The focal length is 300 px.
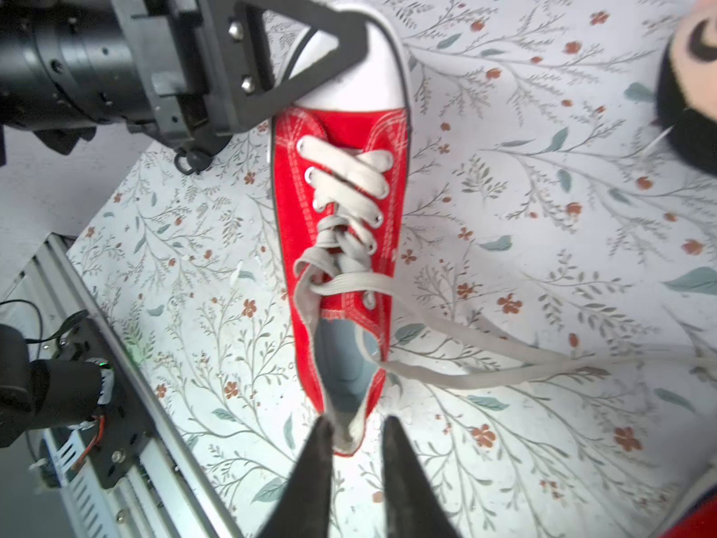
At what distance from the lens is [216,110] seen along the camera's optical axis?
0.507 feet

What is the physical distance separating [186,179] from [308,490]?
18.40 inches

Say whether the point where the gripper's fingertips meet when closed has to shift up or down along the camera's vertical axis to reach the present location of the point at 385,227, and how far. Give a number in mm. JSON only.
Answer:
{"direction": "up", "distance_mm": 72}

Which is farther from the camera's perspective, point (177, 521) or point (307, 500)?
point (177, 521)

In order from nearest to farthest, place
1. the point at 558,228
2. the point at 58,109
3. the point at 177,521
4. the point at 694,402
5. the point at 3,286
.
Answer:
the point at 58,109
the point at 694,402
the point at 558,228
the point at 177,521
the point at 3,286

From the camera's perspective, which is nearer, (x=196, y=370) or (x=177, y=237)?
(x=196, y=370)

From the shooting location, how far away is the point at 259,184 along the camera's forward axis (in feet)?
1.252

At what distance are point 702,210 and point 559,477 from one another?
21.2 centimetres

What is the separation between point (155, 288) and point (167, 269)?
1.05 inches

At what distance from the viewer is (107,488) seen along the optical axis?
1.004ft

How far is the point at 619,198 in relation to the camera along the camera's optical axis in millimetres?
246

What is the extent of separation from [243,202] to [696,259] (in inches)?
16.94

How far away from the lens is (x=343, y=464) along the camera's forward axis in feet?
0.825

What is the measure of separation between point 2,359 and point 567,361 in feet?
1.530

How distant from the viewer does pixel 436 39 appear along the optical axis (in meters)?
0.363

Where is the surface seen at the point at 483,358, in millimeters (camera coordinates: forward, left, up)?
(242, -100, -66)

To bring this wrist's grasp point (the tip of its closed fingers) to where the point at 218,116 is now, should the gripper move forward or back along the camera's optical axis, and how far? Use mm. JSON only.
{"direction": "forward", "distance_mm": 60}

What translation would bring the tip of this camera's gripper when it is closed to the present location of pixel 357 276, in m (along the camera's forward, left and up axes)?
(0.063, 0.001, 0.045)

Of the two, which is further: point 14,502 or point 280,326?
point 14,502

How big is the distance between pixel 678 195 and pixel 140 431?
0.524m

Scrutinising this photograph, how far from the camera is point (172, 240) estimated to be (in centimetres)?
40.2

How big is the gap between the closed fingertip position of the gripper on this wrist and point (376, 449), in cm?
17.5

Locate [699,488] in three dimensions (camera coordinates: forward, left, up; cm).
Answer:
(18.4, -20.6, -12.3)

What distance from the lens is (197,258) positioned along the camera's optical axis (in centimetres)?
37.6

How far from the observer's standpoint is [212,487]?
0.281 meters

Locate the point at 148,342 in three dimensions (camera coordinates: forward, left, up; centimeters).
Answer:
(36.0, 25.2, -8.1)

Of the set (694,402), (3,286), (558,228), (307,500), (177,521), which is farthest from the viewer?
(3,286)
